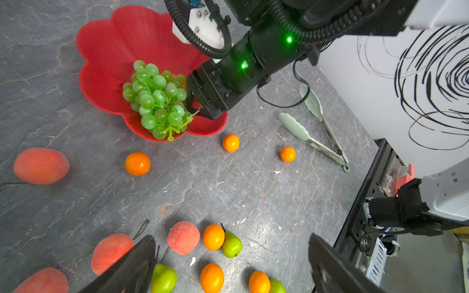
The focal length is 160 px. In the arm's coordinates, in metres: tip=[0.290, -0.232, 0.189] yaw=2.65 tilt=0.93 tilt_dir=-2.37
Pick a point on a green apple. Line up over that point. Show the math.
Green apple: at (232, 246)
Where the gripper would land: (189, 233)
Offset right in the image ≈ 0.065 m
Offset up in the image ≈ -0.018 m
Image right, in the arm's axes = (cos(yaw), sin(yaw)) = (cos(2.65), sin(2.65)) = (-0.882, 0.472)
Image up, in the arm's axes = (-sin(yaw), cos(yaw)) = (-0.472, -0.882)
Move = offset right × image right + offset up × image up = 0.065 × (-0.882, 0.472) + (-0.018) × (-0.472, -0.882) = (-0.049, 0.047) m
Goal = tip + move = (0.290, -0.232) + (-0.049, 0.047) = (0.241, -0.185) m
Distance to move = √((-0.049)² + 0.047²) = 0.068 m
Lined up already (within 0.02 m)? 0.068 ≥ 0.02, so no
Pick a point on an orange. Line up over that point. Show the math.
Orange: at (137, 161)
Where the gripper would land: (189, 233)
Offset right in the image ≈ -0.079 m
Offset up in the image ≈ 0.087 m
Image right, in the arm's axes = (cos(yaw), sin(yaw)) = (cos(2.65), sin(2.65)) = (-0.882, 0.472)
Image up, in the arm's axes = (-sin(yaw), cos(yaw)) = (-0.472, -0.882)
Move = offset right × image right + offset up × image up = -0.079 × (-0.882, 0.472) + 0.087 × (-0.472, -0.882) = (0.029, -0.114) m
Goal = tip + move = (0.290, -0.232) + (0.029, -0.114) = (0.319, -0.346) m
Distance to move = √(0.029² + (-0.114)²) = 0.118 m
Lined up already (within 0.02 m)? 0.118 ≥ 0.02, so no
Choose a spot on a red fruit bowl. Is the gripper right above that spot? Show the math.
Red fruit bowl: at (135, 36)
Where the gripper would land: (189, 233)
Offset right in the image ≈ -0.124 m
Offset up in the image ≈ 0.304 m
Image right, in the arm's axes = (cos(yaw), sin(yaw)) = (cos(2.65), sin(2.65)) = (-0.882, 0.472)
Image up, in the arm's axes = (-sin(yaw), cos(yaw)) = (-0.472, -0.882)
Move = offset right × image right + offset up × image up = -0.124 × (-0.882, 0.472) + 0.304 × (-0.472, -0.882) = (-0.034, -0.327) m
Goal = tip + move = (0.290, -0.232) + (-0.034, -0.327) = (0.256, -0.559) m
Distance to move = √((-0.034)² + (-0.327)²) = 0.329 m
Lined up (within 0.02 m)? 0.329 ≥ 0.02, so no
